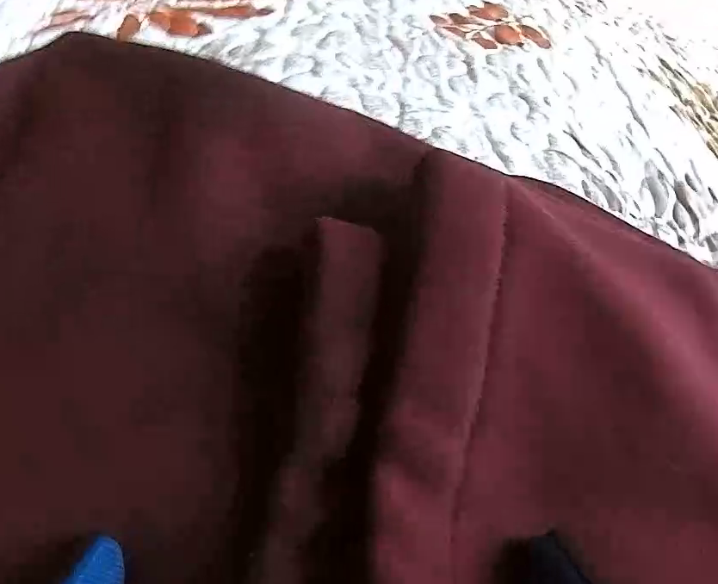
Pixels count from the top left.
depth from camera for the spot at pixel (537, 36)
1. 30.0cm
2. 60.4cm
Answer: 1.
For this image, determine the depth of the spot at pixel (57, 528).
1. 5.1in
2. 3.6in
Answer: 2.
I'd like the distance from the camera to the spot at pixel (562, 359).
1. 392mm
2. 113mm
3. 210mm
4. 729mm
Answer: 2.
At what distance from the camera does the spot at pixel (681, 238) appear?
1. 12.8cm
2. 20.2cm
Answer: 2.
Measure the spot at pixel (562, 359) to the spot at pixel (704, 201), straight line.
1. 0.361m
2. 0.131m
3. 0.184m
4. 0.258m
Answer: 3.
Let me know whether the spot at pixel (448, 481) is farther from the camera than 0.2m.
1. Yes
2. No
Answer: 2.
